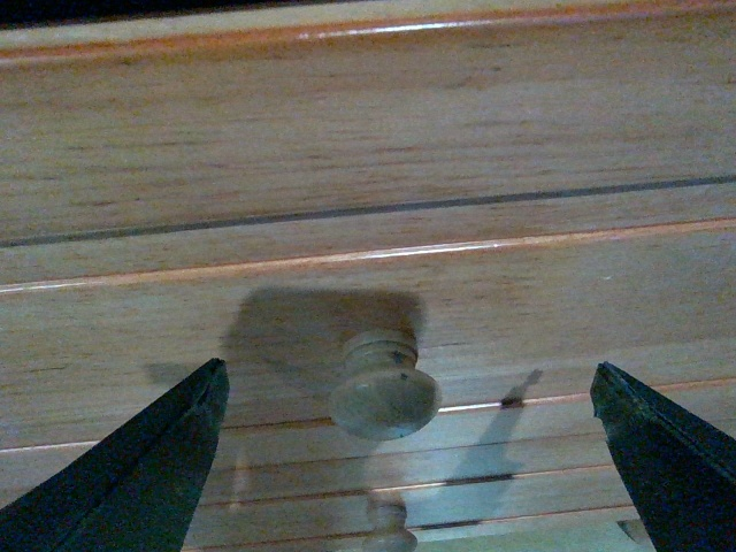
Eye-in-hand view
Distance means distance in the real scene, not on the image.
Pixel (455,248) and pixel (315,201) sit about 2.8 cm from each other.
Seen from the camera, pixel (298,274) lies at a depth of 8.8 cm.
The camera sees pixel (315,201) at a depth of 7.6 cm.
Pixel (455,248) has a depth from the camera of 8.7 cm.
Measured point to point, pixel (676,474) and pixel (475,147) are 6.6 cm apart.
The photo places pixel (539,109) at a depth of 6.8 cm.
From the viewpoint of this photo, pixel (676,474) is 7.8 cm away.
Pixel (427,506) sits 21.1 cm from the camera.
